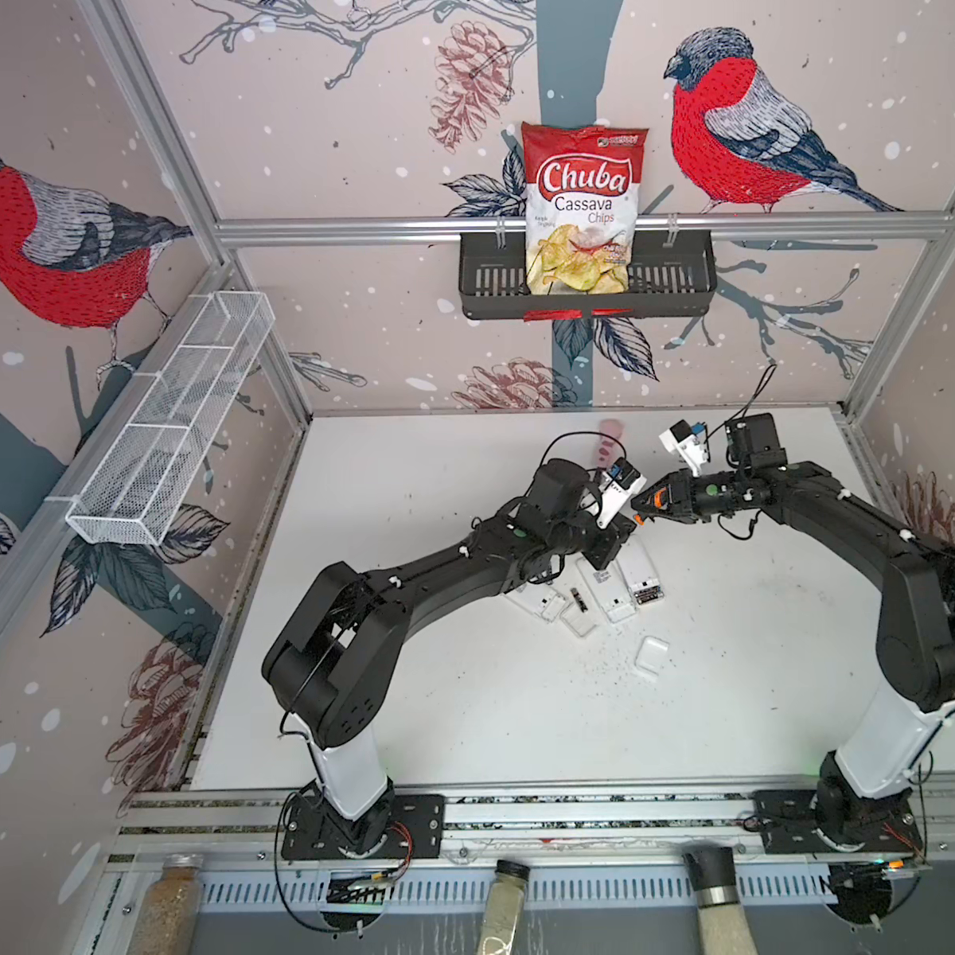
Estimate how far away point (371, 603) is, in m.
0.505
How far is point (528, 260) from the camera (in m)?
0.903
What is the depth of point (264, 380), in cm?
115.4
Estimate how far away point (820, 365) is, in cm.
120.7
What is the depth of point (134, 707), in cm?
77.6
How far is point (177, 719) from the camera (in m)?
0.866
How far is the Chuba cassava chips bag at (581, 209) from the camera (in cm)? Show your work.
Edge pixels: (525, 207), (637, 211)
Physical size ≈ 16.9 cm
Size in pixels = √((637 − 525)² + (211 − 207)²) = 112 px
Focal length ≈ 580 px
Distance from the camera = focal length × physical size / size in pixels = 580 × 16.9 / 112 = 87.5 cm
